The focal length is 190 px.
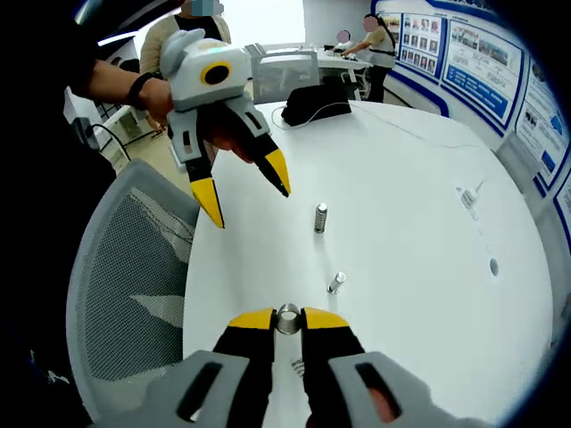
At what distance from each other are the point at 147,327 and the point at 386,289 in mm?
386

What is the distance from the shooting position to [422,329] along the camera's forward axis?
186mm

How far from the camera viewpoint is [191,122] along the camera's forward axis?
0.485 feet

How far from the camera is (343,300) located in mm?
228

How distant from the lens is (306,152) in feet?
1.319

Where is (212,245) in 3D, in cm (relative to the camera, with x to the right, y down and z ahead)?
(-12.4, 4.1, 28.8)

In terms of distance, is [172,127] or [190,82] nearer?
[190,82]

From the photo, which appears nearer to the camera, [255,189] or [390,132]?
[255,189]

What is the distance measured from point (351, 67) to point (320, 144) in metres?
1.747

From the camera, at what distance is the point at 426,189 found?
32.4 cm

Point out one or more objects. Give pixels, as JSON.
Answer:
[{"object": "held spring", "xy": [287, 317]}, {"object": "mesh chair", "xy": [135, 295]}]

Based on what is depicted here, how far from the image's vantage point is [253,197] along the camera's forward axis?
33.8 centimetres

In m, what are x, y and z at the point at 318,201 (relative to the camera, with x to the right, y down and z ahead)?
(0.052, -0.032, 0.322)

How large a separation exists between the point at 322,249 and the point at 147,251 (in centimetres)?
29.2

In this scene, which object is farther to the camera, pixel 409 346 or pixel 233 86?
pixel 409 346

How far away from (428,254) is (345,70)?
2090mm

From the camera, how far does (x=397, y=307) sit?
212 mm

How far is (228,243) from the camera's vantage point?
0.287 meters
